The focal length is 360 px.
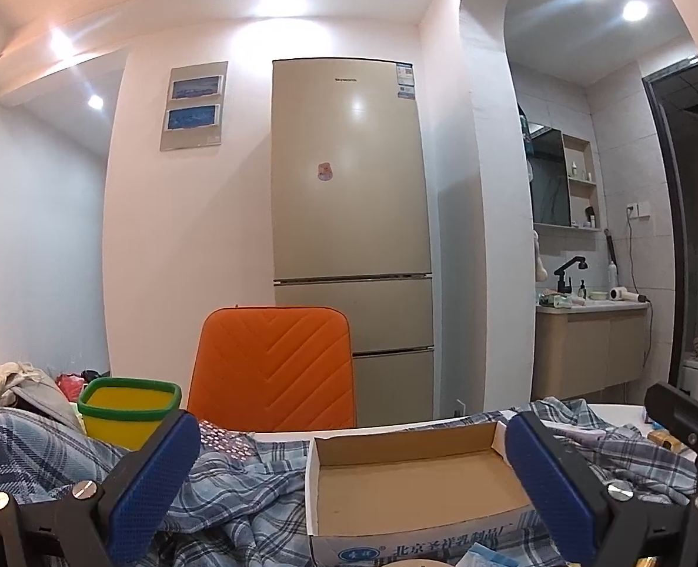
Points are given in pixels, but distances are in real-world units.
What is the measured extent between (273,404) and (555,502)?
69.2 cm

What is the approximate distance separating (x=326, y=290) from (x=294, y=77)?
30.12 inches

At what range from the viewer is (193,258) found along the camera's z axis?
158.0cm

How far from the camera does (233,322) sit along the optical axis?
75.1 cm

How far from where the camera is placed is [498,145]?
1.310 metres

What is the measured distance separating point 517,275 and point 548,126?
1143 millimetres

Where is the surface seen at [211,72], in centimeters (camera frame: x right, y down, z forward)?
(-71.3, -111.9, 156.8)

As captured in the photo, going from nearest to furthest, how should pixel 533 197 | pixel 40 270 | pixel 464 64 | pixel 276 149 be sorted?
pixel 276 149
pixel 464 64
pixel 533 197
pixel 40 270

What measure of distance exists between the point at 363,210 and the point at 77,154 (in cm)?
308.9

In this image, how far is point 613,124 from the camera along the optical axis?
5.569ft

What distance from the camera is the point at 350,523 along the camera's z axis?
0.284 m

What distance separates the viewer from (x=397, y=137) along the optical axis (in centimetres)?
118.0

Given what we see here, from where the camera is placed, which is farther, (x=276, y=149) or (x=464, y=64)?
(x=464, y=64)

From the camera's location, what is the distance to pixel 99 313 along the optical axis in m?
2.922

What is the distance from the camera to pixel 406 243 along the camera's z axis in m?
1.182

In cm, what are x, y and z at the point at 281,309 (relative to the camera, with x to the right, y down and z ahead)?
(-14.1, 5.3, 74.7)

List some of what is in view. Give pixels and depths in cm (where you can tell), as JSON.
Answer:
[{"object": "open cardboard box", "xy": [411, 489], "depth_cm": 34.1}, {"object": "yellow bin", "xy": [132, 406]}, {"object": "orange chair", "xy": [276, 368], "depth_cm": 71.3}]

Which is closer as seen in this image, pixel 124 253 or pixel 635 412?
pixel 635 412
